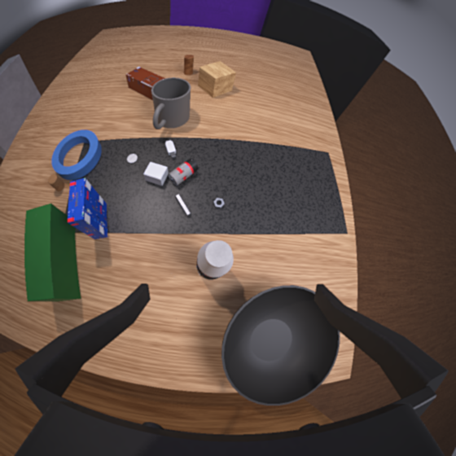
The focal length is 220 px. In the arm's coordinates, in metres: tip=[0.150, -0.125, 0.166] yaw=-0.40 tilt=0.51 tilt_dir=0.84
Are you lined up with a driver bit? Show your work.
Driver bit: at (182, 205)
Spot straight below the gripper: (207, 293)
Offset right in the image ≈ -0.047 m
Offset up in the image ≈ 0.144 m
Image right, in the arm's axes = (cos(yaw), sin(yaw)) = (cos(-0.40), sin(-0.40)) = (0.921, -0.389)
Image up, in the arm's axes = (-sin(yaw), cos(yaw)) = (0.389, 0.921)
Move = offset right × image right + offset up × image up = -0.047 × (0.921, -0.389) + 0.144 × (0.389, 0.921) = (0.013, 0.151) m
New position = tip + move = (0.150, -0.125) + (0.013, 0.151) = (0.163, 0.026) m
Distance to move = √(0.013² + 0.151²) = 0.152 m
Lined up (within 0.02 m)? 0.152 ≥ 0.02, so no
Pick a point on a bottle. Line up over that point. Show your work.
Bottle: at (215, 259)
Spot straight below the gripper: (207, 293)
Offset right in the image ≈ 0.000 m
Offset up in the image ≈ 0.039 m
Image right, in the arm's axes = (cos(yaw), sin(yaw)) = (cos(-0.40), sin(-0.40)) = (0.921, -0.389)
Image up, in the arm's axes = (-sin(yaw), cos(yaw)) = (0.389, 0.921)
Move = offset right × image right + offset up × image up = 0.000 × (0.921, -0.389) + 0.039 × (0.389, 0.921) = (0.015, 0.036) m
New position = tip + move = (0.150, -0.125) + (0.015, 0.036) = (0.165, -0.089) m
Distance to move = √(0.015² + 0.036²) = 0.039 m
Lined up before moving (within 0.02 m)? 0.039 ≥ 0.02, so no
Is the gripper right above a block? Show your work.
Block: at (155, 173)
Spot straight below the gripper: (207, 293)
Offset right in the image ≈ -0.098 m
Offset up in the image ≈ 0.195 m
Image right, in the arm's axes = (cos(yaw), sin(yaw)) = (cos(-0.40), sin(-0.40)) = (0.921, -0.389)
Image up, in the arm's axes = (-sin(yaw), cos(yaw)) = (0.389, 0.921)
Move = offset right × image right + offset up × image up = -0.098 × (0.921, -0.389) + 0.195 × (0.389, 0.921) = (-0.014, 0.218) m
New position = tip + move = (0.150, -0.125) + (-0.014, 0.218) = (0.136, 0.093) m
Distance to move = √((-0.014)² + 0.218²) = 0.218 m
Lined up (within 0.02 m)? 0.218 ≥ 0.02, so no
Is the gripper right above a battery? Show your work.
Battery: at (183, 172)
Spot straight below the gripper: (207, 293)
Offset right in the image ≈ -0.049 m
Offset up in the image ≈ 0.201 m
Image right, in the arm's axes = (cos(yaw), sin(yaw)) = (cos(-0.40), sin(-0.40)) = (0.921, -0.389)
Image up, in the arm's axes = (-sin(yaw), cos(yaw)) = (0.389, 0.921)
Move = offset right × image right + offset up × image up = -0.049 × (0.921, -0.389) + 0.201 × (0.389, 0.921) = (0.033, 0.204) m
New position = tip + move = (0.150, -0.125) + (0.033, 0.204) = (0.183, 0.079) m
Distance to move = √(0.033² + 0.204²) = 0.207 m
Lined up (within 0.02 m)? 0.207 ≥ 0.02, so no
